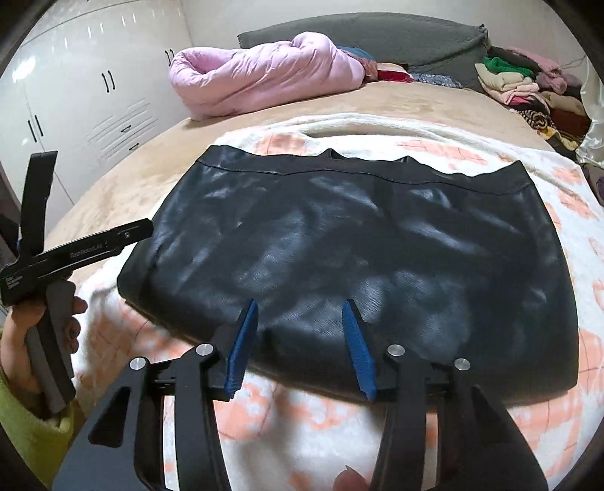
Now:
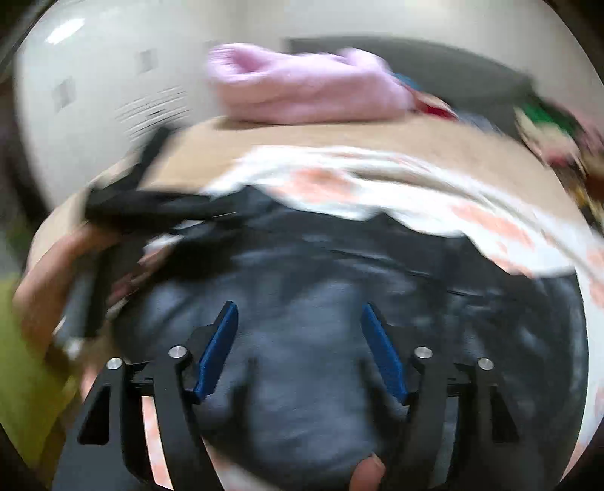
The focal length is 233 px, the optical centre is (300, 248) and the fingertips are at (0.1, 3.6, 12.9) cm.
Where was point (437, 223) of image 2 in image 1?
[384, 155]
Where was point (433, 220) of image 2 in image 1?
[378, 154]
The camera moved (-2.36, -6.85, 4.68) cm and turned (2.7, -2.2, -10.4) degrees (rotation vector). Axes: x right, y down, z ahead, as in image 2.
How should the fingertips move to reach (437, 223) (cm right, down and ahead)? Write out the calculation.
In image 1: (384, 155)
Lens distortion: too large to triangulate
Depth ≈ 28.6 cm
Right of the camera ≈ 19.4 cm
Down from the camera ≈ -3.5 cm
From the fingertips = (right, down, depth) − fingertips = (19.4, -3.5, 28.6) − (0.1, 3.6, 12.9) = (19.3, -7.1, 15.7) cm
Between the fingers? no
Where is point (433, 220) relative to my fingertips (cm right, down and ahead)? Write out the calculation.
In image 1: (378, 154)
Lens distortion: too large to triangulate
Depth ≈ 29.1 cm
Right of the camera ≈ 18.9 cm
Down from the camera ≈ -3.9 cm
From the fingertips = (right, down, depth) − fingertips = (18.9, -3.9, 29.1) − (0.1, 3.6, 12.9) = (18.8, -7.5, 16.2) cm
Between the fingers? no
